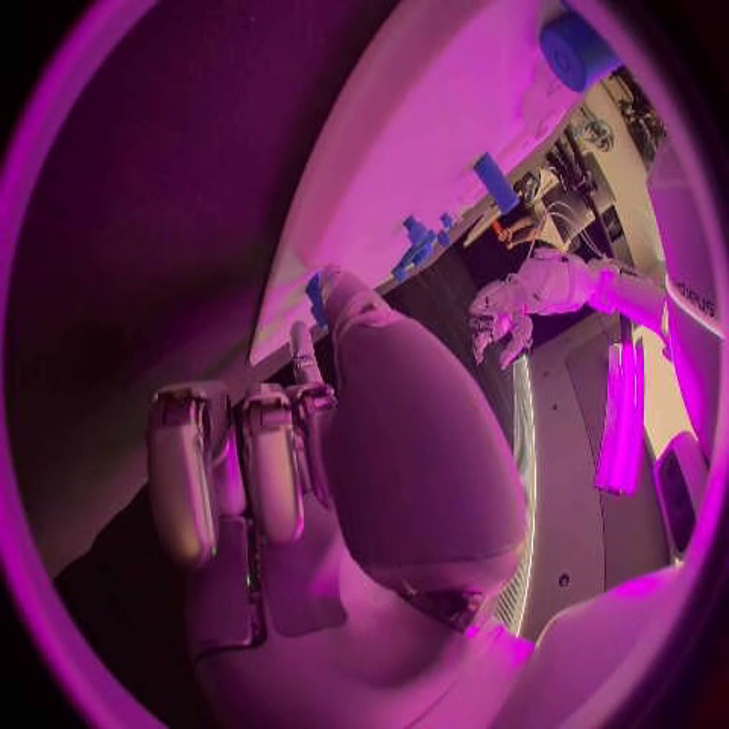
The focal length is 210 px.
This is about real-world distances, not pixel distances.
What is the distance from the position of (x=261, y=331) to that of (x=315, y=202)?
9.2 cm

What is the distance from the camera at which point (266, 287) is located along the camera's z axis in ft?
0.34

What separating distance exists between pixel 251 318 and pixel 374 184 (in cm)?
9.8

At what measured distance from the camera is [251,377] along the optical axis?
223 mm

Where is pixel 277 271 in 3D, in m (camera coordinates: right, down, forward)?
(-0.040, -0.037, 0.093)

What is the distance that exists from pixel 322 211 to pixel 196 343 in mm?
89

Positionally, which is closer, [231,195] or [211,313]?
[231,195]

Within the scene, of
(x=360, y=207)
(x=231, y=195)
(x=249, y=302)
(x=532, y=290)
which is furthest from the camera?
(x=532, y=290)

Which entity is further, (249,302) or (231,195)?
(249,302)

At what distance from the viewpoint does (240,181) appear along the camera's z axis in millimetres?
48

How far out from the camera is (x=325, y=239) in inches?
3.01

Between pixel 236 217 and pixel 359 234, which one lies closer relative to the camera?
pixel 236 217

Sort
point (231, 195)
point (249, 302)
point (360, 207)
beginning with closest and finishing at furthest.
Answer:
point (231, 195) → point (360, 207) → point (249, 302)

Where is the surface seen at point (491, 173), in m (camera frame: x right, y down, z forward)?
(0.093, -0.108, 0.103)

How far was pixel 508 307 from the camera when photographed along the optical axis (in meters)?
0.33

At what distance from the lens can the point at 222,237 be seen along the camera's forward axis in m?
0.06

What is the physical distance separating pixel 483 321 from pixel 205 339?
1.334 ft

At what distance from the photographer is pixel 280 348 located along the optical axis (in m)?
0.22

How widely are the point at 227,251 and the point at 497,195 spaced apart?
0.546 ft

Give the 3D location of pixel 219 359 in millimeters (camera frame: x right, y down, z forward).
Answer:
(-100, -3, 128)

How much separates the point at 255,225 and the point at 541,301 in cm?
42.3

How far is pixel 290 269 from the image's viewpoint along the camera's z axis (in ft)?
0.33

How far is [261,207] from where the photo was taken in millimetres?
63
